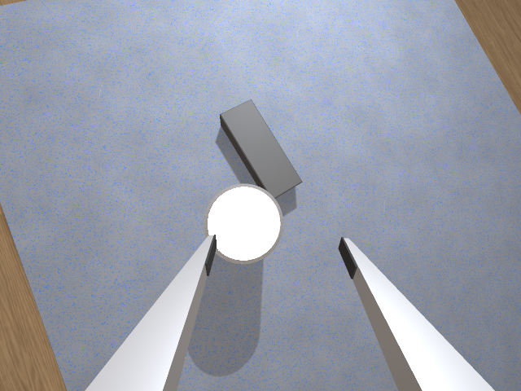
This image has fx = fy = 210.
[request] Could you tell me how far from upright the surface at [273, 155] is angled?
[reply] about 90 degrees
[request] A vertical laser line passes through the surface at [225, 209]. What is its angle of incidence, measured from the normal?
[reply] about 0 degrees
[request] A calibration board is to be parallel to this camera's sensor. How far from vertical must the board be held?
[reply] about 78 degrees
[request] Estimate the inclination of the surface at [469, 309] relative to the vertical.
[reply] about 90 degrees
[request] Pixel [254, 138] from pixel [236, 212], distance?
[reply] about 13 centimeters
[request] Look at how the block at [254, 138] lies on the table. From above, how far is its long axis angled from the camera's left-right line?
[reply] about 58 degrees
